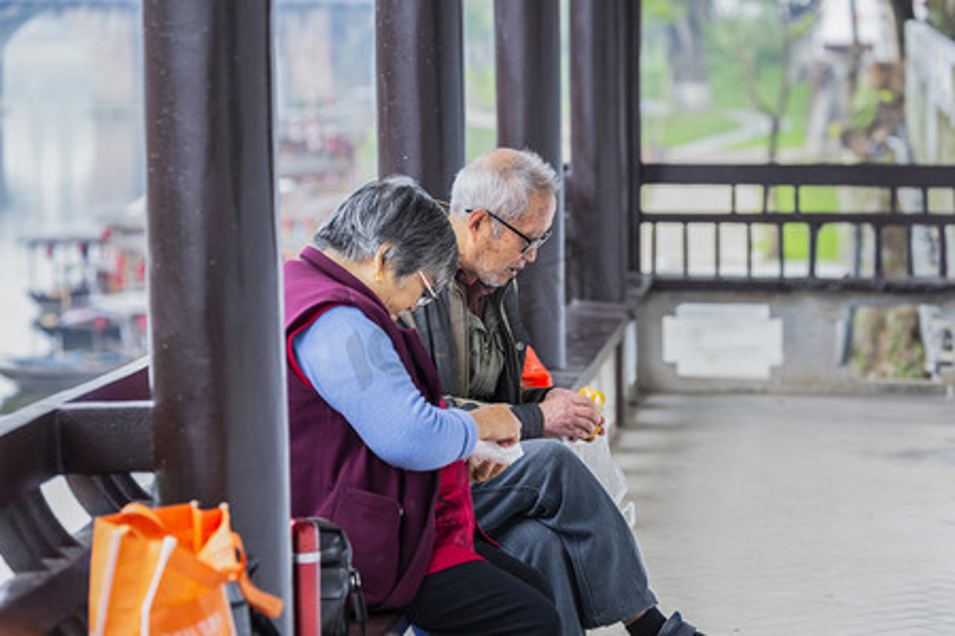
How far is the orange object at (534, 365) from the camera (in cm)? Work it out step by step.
Edges: (530, 345), (530, 389)
True size: about 11.3 cm
Apparent size = 389 - 345 = 44 px
Focal length: about 3000 px
Depth = focal length * true size / apparent size = 3000 * 11.3 / 44 = 770.5 cm
